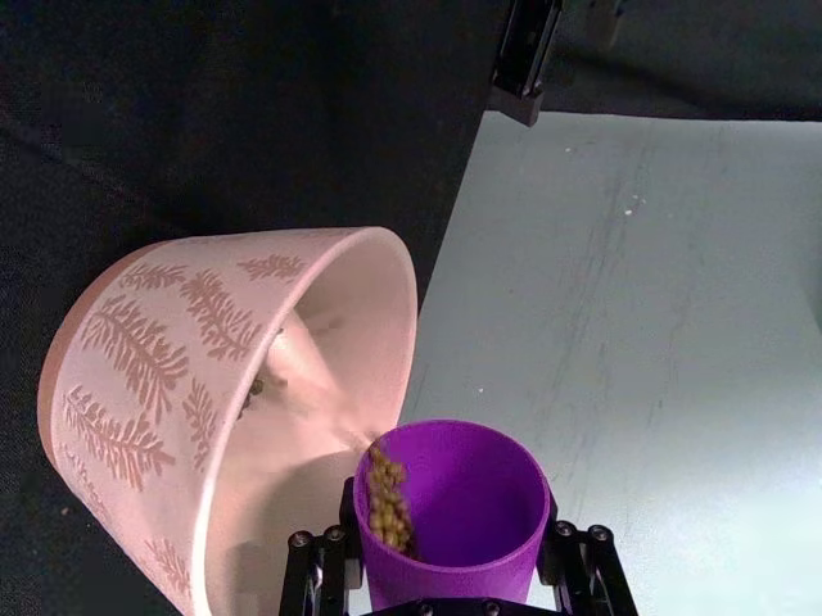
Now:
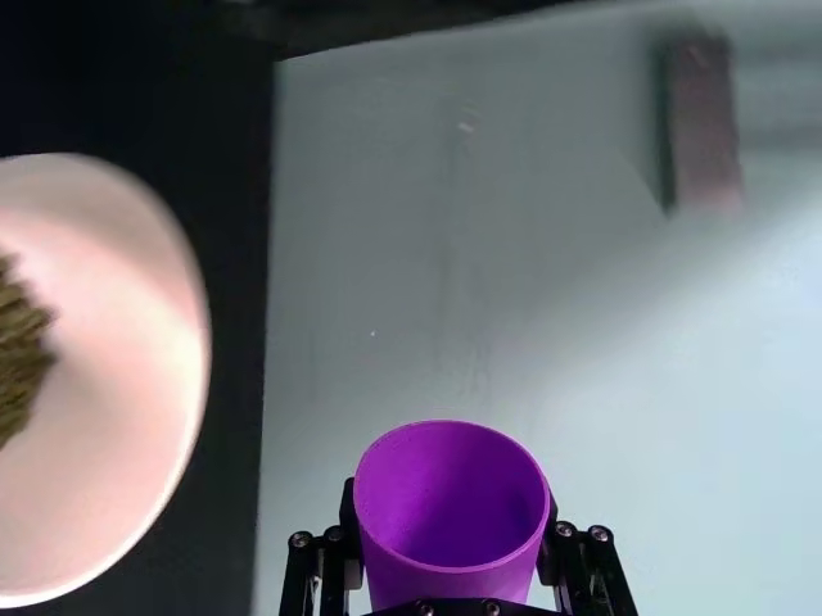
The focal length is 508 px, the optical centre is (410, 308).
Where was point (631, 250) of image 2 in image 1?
[781, 383]
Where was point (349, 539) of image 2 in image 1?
on the gripper
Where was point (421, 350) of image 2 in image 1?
[526, 421]
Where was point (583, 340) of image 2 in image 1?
[703, 463]
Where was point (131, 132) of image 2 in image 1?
[365, 174]
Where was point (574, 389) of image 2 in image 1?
[680, 512]
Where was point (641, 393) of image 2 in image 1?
[757, 541]
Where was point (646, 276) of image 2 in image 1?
[793, 416]
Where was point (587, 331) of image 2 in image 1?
[709, 455]
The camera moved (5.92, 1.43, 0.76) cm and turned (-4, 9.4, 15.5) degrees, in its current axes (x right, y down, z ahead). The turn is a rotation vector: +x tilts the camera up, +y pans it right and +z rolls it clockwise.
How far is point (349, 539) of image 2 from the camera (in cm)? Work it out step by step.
Match in image 1: it moves with the camera, so can't triangulate
Estimated depth ≈ 13.8 cm
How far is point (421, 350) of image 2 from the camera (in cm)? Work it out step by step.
Match in image 1: (526, 421)
Lens distortion: small
Without the rotation = (526, 421) rotated by (4, -9.4, -15.5) degrees = (461, 359)
Shift in x = 461 - 421 = 40 px
Pixels from centre = 461 - 410 = 51 px
Depth = (focal length · move right - pixels from centre · move ahead) / shift = (508 · 5.92 - 51 · 0.76) / 40 = (3007.36 - 38.76) / 40 = 2968.6 / 40 = 74.2 cm
